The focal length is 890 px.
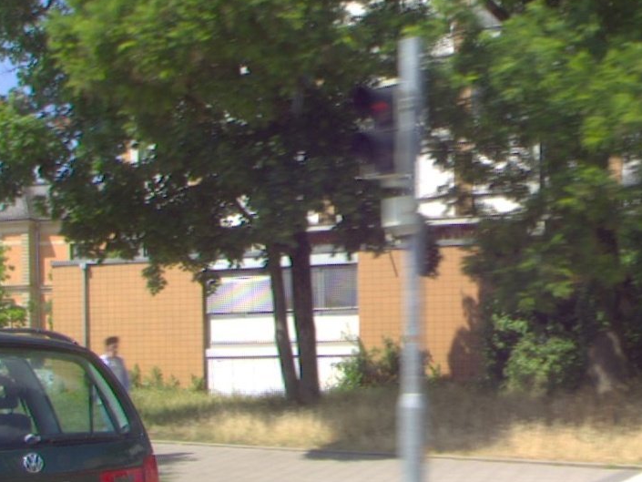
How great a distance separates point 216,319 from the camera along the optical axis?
32.0 meters

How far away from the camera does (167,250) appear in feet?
60.0

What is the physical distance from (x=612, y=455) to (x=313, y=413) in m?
7.41

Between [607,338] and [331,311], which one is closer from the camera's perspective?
[607,338]

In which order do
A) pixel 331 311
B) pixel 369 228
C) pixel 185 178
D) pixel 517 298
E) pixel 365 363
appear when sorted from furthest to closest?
pixel 331 311
pixel 365 363
pixel 185 178
pixel 369 228
pixel 517 298

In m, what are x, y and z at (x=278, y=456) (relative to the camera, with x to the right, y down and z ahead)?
(-0.62, 3.02, 13.05)

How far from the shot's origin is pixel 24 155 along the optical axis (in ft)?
55.8

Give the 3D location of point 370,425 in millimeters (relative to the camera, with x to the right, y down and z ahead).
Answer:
(833, 3060, 15311)

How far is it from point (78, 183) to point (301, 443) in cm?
720

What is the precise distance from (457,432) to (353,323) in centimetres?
1667

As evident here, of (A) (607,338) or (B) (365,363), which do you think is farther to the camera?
(B) (365,363)

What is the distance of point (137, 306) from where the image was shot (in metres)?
33.2

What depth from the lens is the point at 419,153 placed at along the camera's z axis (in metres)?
5.77

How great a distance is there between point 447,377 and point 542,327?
4.67 m

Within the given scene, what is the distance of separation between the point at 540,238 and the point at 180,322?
21.6m

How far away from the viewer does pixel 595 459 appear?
433 inches

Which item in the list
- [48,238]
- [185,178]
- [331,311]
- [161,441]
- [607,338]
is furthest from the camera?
[48,238]

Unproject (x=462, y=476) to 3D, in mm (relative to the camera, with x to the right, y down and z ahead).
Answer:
(1650, 2659, 10215)

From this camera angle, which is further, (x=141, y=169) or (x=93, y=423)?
(x=141, y=169)

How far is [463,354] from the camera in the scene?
27.6m

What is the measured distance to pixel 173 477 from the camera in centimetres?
439

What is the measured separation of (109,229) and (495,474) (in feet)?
33.9

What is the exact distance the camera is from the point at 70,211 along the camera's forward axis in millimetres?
19110
